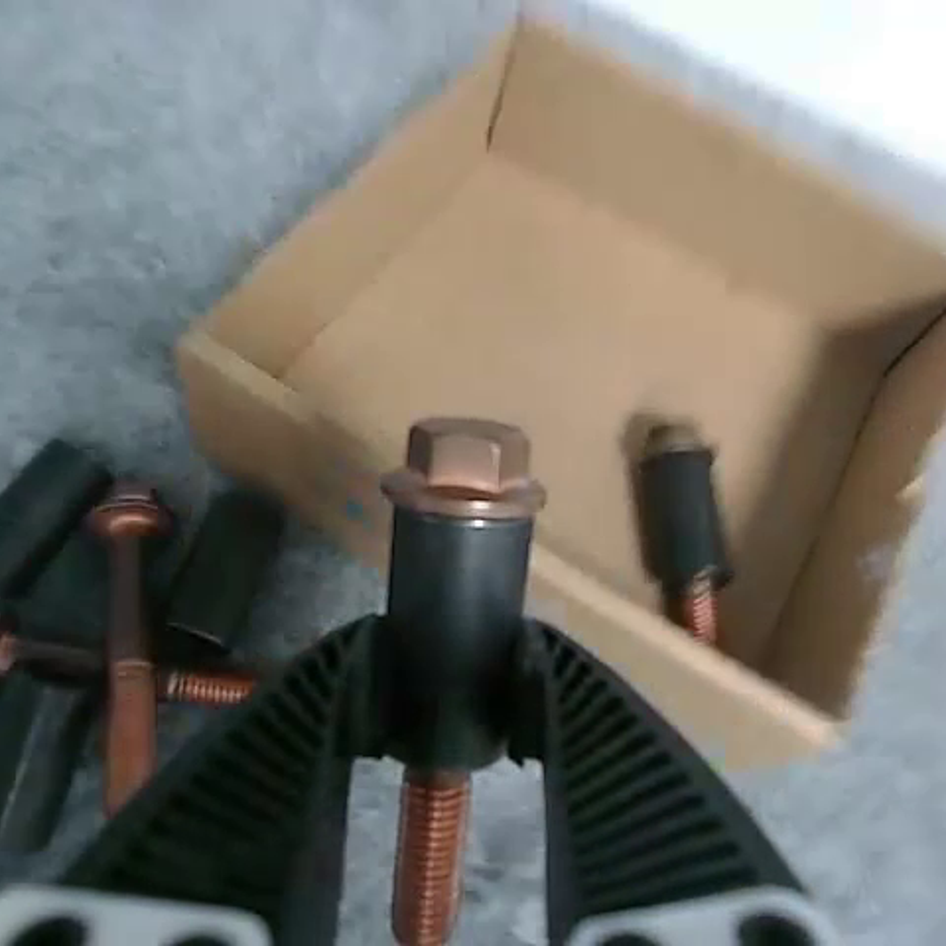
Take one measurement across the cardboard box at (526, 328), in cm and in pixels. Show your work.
Physical size ≈ 15.3 cm
Edge pixels: (316, 209), (901, 540)
Size in pixels = √((901 − 316)² + (540 − 209)²) = 672 px
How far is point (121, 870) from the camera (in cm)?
7.7
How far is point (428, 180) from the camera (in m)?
0.26
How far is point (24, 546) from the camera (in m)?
0.19
